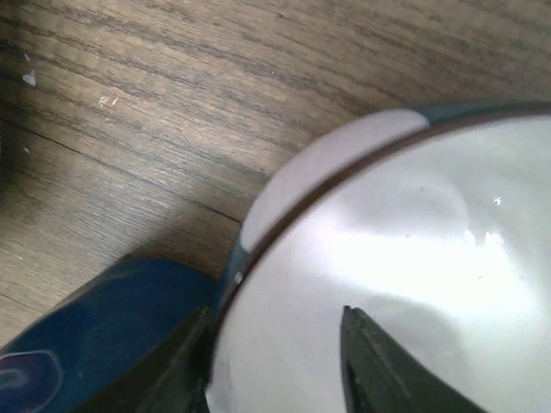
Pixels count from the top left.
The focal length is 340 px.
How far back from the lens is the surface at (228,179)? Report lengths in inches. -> That's 5.3 in.
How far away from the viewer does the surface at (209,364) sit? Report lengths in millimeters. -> About 81 mm from the camera.
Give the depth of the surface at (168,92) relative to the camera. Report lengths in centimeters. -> It's about 12.6 cm away.
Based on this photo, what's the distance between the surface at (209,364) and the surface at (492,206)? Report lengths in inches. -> About 4.1 in apart.
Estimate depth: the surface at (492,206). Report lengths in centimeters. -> 11.4 cm or so.
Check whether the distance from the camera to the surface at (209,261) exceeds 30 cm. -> no
